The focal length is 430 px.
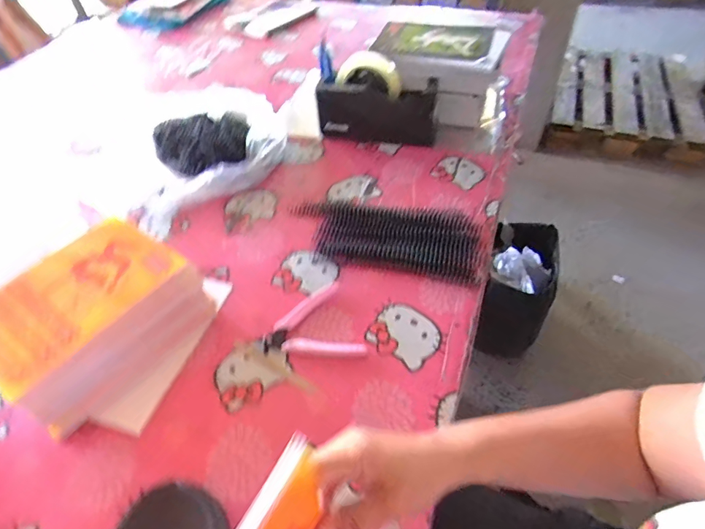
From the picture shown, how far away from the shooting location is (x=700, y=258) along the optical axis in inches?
56.70

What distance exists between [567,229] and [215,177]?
1379mm

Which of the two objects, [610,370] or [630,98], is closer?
[610,370]

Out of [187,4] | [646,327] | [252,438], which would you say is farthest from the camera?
[646,327]

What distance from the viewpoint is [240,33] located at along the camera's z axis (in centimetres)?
111.2

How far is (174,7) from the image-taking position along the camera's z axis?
3.770 ft

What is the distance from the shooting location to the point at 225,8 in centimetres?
123.5

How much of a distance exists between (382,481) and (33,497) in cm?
33.6

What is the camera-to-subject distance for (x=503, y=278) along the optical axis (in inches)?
47.33

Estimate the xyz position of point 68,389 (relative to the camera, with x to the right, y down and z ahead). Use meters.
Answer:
(-0.264, 0.116, 0.399)

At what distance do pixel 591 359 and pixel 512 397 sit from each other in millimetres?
389

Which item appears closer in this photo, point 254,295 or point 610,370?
point 254,295

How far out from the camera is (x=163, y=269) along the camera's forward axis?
0.467m

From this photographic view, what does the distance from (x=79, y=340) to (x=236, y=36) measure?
3.162 feet

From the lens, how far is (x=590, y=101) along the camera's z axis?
2.168m

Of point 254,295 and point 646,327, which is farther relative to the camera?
point 646,327

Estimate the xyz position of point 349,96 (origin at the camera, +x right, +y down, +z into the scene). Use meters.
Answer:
(-0.004, -0.282, 0.718)

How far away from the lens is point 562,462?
0.347 meters

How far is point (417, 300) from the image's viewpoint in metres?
0.524

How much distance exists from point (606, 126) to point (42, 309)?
91.59 inches

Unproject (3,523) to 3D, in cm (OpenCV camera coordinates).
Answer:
(-31.0, 23.0, 38.1)

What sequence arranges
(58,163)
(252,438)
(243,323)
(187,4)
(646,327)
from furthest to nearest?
(646,327)
(187,4)
(58,163)
(243,323)
(252,438)

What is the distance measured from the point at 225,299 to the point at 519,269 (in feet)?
2.988
